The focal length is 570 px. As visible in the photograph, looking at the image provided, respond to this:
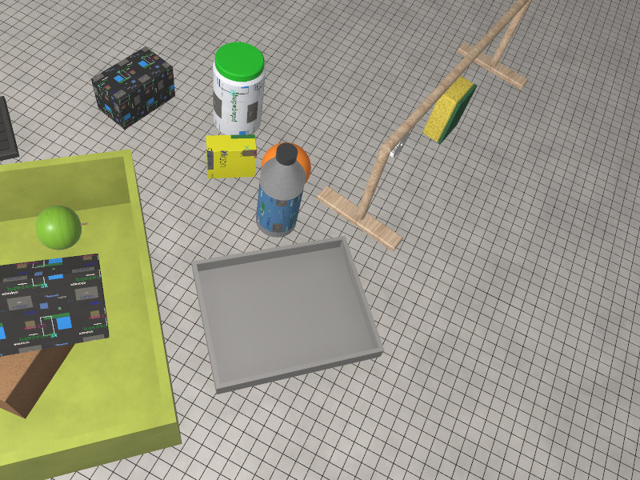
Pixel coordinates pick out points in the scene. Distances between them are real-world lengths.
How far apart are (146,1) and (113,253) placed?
1.943 feet

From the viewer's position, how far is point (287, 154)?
2.608 ft

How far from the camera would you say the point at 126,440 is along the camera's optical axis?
655 millimetres

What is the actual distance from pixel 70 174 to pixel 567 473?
0.824m

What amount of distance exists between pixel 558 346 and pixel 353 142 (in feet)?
1.629

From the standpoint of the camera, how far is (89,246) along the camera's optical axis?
869 mm

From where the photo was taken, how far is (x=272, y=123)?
1.054 m

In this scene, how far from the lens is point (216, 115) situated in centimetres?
99.6

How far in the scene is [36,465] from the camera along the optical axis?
63.6 cm

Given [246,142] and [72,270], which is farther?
[246,142]

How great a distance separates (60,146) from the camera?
95.8cm

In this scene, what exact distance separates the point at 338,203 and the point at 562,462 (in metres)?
0.516

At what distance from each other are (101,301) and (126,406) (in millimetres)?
167

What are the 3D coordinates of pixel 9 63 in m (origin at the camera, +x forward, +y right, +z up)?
(1.032, -0.561, 0.318)

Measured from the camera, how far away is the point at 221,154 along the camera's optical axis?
0.920m

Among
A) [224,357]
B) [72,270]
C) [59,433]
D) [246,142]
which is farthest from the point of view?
[246,142]

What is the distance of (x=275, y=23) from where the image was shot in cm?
119.6

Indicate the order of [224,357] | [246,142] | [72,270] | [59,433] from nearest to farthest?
[72,270], [59,433], [224,357], [246,142]

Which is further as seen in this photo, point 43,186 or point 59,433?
point 43,186

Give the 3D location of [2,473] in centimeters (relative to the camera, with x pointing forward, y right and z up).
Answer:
(62.5, -34.6, -25.5)

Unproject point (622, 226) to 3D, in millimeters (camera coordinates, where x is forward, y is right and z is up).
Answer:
(1055, 557, 24)

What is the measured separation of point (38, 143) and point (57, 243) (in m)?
0.233

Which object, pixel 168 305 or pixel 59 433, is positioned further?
pixel 168 305
